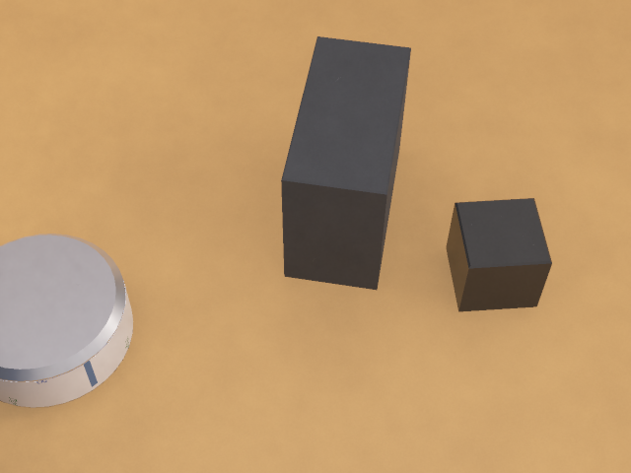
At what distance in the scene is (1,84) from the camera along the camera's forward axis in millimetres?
605

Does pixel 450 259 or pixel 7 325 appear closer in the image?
pixel 7 325

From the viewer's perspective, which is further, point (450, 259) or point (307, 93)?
point (450, 259)

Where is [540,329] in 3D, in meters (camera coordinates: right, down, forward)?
(0.116, 0.048, 0.501)

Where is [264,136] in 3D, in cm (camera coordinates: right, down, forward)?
(-3.0, -6.0, 58.0)

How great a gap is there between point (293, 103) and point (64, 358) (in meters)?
0.226

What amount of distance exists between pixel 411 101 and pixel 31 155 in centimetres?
23.1

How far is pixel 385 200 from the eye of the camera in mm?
454

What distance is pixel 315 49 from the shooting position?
1.664 feet

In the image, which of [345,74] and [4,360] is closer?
[4,360]

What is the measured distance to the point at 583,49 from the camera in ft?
2.060

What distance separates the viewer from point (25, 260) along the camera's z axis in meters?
0.482

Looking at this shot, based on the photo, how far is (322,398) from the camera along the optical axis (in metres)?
0.477

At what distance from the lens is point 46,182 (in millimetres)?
558

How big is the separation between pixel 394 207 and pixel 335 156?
0.095m

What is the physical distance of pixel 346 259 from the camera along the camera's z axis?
0.497m

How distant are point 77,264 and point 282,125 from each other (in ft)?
0.540
